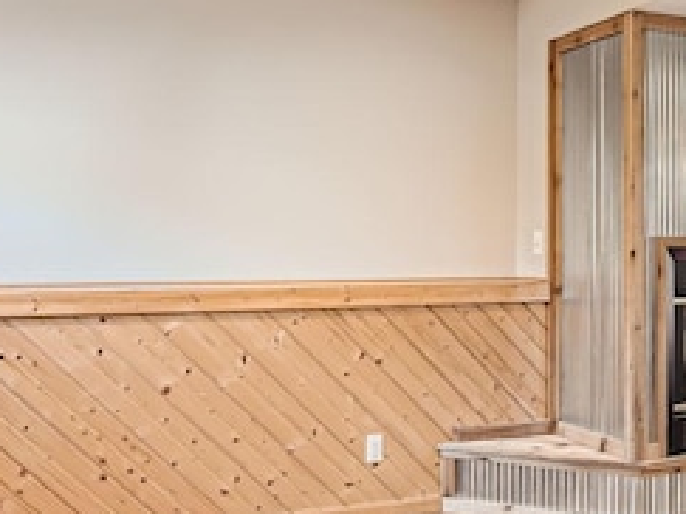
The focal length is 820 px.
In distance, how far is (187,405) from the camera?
372 cm

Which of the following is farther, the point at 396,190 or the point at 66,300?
the point at 396,190

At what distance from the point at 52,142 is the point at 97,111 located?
24cm

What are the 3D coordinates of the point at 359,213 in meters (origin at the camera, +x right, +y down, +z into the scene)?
(0.10, -0.23, 4.27)

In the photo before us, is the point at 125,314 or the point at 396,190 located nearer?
the point at 125,314

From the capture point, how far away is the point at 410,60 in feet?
14.3

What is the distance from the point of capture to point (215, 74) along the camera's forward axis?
4.03m

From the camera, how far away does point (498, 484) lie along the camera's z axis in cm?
396

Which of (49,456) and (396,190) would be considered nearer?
(49,456)

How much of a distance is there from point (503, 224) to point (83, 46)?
7.66 ft

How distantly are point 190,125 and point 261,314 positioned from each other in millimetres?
976

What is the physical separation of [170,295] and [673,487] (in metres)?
2.45

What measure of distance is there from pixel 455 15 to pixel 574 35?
2.22 feet

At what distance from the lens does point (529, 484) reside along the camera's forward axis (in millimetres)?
3875

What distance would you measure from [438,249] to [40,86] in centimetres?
210

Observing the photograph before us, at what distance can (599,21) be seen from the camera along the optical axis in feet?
12.6

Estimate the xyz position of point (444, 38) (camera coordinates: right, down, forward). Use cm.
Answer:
(56, -118, 441)

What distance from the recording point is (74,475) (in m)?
3.59

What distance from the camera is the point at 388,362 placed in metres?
4.01

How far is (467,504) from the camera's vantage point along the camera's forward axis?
159 inches

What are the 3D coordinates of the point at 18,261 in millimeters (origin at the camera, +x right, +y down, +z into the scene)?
(-1422, 18, 3775)
